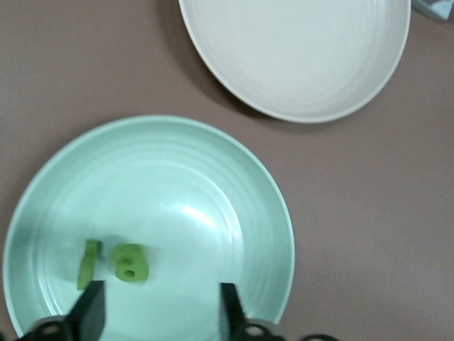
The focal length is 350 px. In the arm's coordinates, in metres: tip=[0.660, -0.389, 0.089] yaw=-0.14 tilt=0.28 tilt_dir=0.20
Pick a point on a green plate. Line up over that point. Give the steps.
Green plate: pixel (167, 184)
Where the gripper would land: (142, 274)
Offset right in the image ≈ 0.022 m
Offset up in the image ≈ 0.059 m
Image right, in the arm's axes = (cos(yaw), sin(yaw)) = (cos(-0.14), sin(-0.14)) = (0.990, -0.140)
Image up, in the arm's axes = (-sin(yaw), cos(yaw)) = (0.140, 0.990)
Move = offset right × image right + offset up × image up = 0.022 × (0.990, -0.140) + 0.059 × (0.140, 0.990) = (0.030, 0.055) m
New position = tip + move = (0.660, -0.389) + (0.030, 0.055) = (0.690, -0.334) m
Distance to move = √(0.030² + 0.055²) = 0.063 m
Lined up before the move (within 0.02 m)? 0.063 ≥ 0.02, so no
